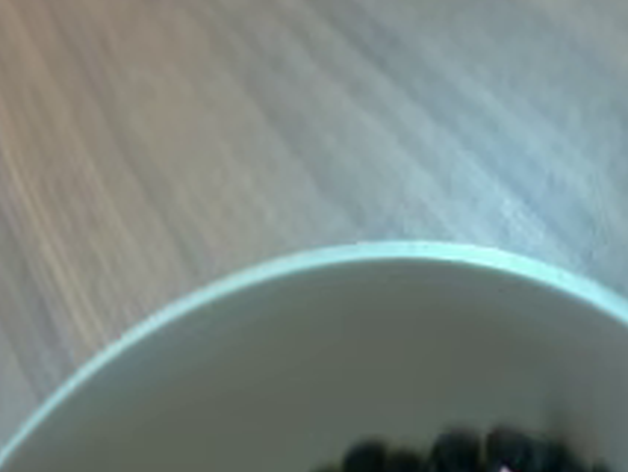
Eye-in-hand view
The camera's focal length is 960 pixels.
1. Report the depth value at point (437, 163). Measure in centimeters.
Approximately 31.1 cm
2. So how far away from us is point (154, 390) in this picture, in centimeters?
Approximately 19.9 cm
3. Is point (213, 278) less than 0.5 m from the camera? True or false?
True
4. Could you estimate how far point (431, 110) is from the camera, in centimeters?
Approximately 32.3 cm
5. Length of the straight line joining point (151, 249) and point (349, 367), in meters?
Approximately 0.159 m
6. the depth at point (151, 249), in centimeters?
Approximately 34.6 cm
